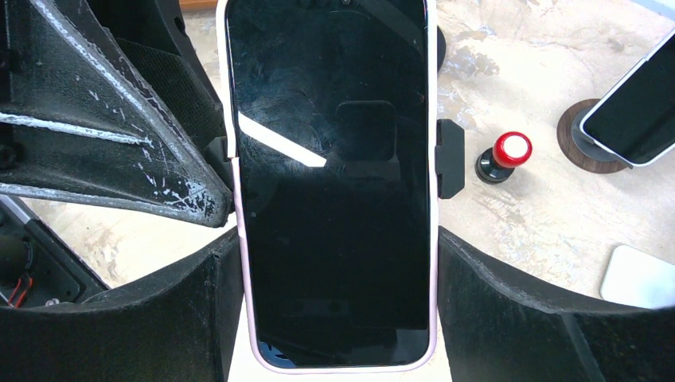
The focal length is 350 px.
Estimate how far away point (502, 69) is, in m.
0.44
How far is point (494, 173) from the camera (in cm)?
39.3
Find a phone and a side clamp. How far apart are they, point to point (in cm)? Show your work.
Phone: at (334, 183), depth ~ 12.6 cm
Side clamp: at (450, 159), depth ~ 12.2 cm
Offset across the image ~ 4.2 cm
Depth offset = 12.6 - 12.2 = 0.4 cm
Total distance = sqrt(offset across the image**2 + depth offset**2) = sqrt(4.2**2 + 0.4**2) = 4.2 cm
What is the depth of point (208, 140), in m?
0.14
